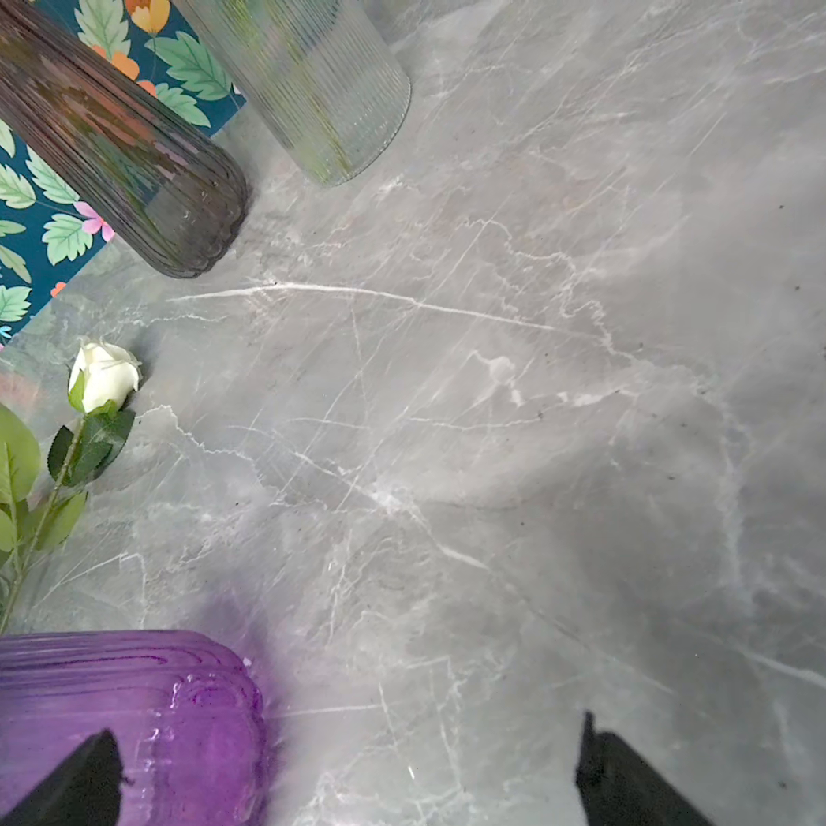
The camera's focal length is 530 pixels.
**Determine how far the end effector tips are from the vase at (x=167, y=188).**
about 38.1 cm

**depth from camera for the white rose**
about 40.0 cm

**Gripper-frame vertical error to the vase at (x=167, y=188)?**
up: 7.8 cm

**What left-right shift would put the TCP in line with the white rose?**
left: 17.5 cm

